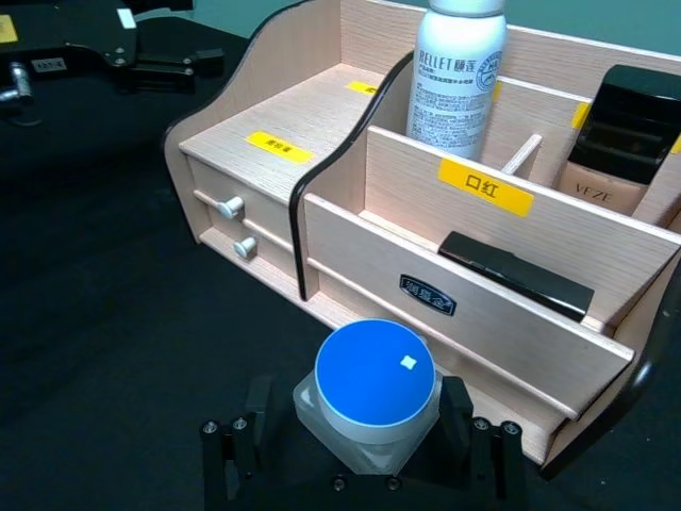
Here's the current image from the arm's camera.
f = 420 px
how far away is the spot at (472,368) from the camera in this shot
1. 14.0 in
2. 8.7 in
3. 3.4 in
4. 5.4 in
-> 2
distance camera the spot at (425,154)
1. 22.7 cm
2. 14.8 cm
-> 1
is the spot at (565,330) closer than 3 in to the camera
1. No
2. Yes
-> 1
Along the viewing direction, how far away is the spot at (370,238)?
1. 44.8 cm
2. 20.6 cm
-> 2
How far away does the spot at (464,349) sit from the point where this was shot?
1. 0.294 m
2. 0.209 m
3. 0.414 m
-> 2
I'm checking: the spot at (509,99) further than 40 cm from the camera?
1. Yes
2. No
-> 2
